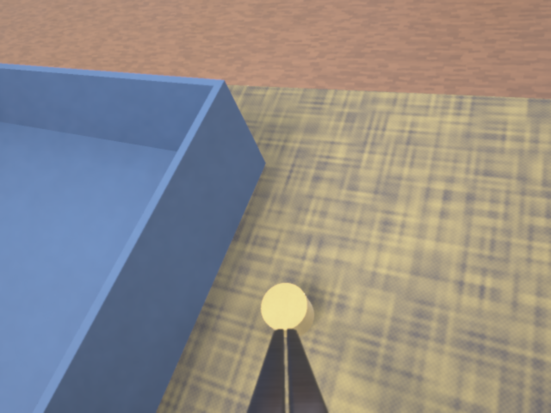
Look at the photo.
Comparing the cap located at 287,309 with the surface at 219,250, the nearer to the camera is the cap located at 287,309.
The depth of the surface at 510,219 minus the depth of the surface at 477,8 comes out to -37.9 in.
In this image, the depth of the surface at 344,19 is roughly 50.6 in.
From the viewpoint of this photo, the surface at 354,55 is 47.0 in away.
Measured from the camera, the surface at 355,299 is 7.6 in away.
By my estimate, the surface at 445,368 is 6.6 in from the camera.
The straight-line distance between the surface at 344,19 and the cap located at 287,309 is 51.2 in.
